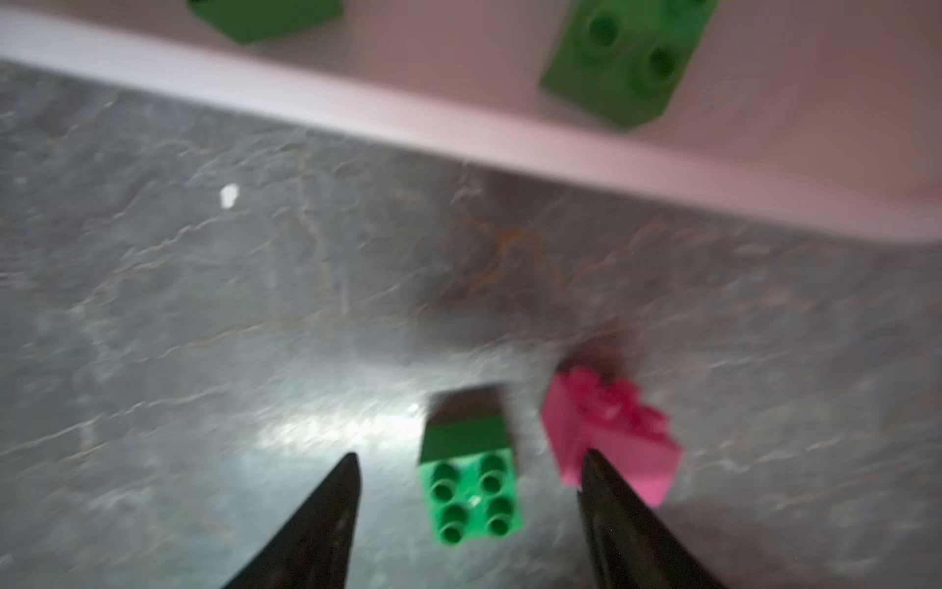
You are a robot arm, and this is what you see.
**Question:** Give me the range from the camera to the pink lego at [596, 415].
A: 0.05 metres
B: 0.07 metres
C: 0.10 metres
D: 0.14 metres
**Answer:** C

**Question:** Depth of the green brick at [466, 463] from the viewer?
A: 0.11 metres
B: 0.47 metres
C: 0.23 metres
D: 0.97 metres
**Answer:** A

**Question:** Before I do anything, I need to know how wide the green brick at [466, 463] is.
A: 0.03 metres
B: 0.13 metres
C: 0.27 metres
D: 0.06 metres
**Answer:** A

